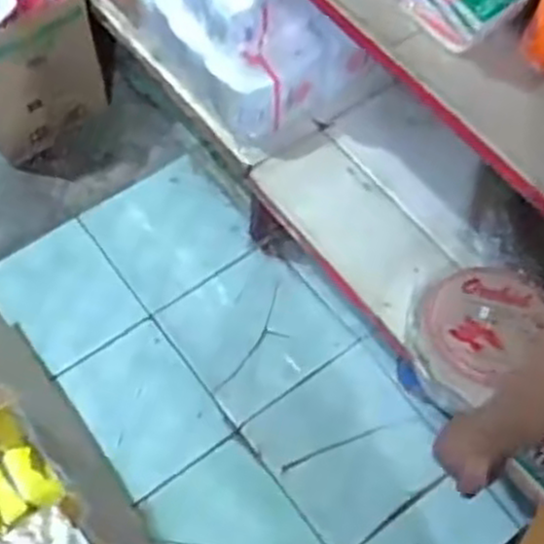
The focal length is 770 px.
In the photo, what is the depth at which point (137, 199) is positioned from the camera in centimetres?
159.6

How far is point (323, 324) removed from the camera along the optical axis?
4.891 ft

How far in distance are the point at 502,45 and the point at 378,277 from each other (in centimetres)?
45.1

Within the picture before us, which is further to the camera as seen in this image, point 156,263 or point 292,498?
point 156,263

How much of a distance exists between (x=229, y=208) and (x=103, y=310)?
0.333 metres

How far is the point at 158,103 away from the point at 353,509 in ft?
3.072

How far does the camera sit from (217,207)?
1.590 metres

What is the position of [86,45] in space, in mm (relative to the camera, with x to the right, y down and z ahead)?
(-372, -453, 1528)

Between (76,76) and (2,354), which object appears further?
(76,76)

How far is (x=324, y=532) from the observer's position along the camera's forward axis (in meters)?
1.317

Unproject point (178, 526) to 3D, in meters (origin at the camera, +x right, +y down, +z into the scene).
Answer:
(-0.160, 0.437, 1.299)

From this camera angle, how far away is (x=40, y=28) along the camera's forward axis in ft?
4.670

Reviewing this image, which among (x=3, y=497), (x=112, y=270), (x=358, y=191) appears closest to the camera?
(x=3, y=497)

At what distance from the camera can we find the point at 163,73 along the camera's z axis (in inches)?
56.35

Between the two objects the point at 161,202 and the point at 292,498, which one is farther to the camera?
the point at 161,202

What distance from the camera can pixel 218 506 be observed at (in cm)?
132.6

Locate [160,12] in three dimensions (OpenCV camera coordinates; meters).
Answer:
(-0.195, -0.451, 1.334)

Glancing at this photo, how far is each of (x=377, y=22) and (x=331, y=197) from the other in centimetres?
39.7

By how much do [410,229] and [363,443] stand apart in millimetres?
399

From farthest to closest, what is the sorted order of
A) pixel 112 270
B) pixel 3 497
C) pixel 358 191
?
1. pixel 112 270
2. pixel 358 191
3. pixel 3 497

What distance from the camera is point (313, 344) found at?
1476mm

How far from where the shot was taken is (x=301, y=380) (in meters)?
1.443

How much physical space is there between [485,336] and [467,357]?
1.70 inches
